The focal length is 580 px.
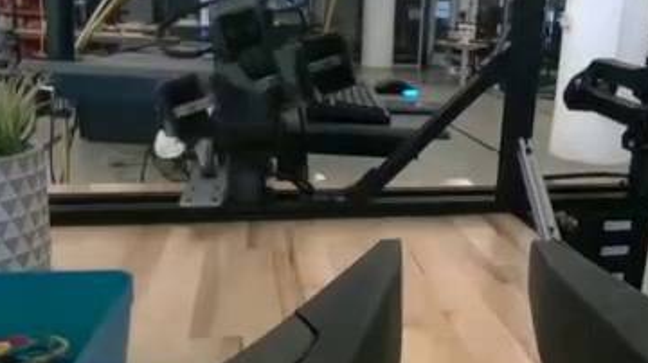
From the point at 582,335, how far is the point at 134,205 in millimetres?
557

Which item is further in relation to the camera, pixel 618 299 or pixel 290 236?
pixel 290 236

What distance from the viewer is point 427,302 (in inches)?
16.84

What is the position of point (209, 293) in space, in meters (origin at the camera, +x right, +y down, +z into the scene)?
(-0.080, 0.081, 0.441)

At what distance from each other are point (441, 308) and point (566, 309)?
1.149 feet

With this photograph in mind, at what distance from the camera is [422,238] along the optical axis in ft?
1.722

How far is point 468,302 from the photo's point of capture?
42.8cm

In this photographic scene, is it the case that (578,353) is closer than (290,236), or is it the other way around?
(578,353)

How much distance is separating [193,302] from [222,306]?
0.83 inches

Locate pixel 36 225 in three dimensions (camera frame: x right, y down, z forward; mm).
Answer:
(-224, 34, 502)

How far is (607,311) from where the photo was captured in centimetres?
7.1

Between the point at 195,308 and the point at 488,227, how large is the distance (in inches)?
10.93

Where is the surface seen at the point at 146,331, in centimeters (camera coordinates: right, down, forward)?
(-11.2, 9.6, 39.9)

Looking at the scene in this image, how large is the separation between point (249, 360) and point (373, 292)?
0.022 meters

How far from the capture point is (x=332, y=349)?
6.6 cm

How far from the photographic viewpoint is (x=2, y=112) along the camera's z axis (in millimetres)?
522

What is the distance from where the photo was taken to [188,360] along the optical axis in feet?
1.216

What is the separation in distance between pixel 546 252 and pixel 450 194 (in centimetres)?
54.0

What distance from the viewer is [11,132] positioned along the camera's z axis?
52.2 cm

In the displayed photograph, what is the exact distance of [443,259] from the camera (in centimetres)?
48.9
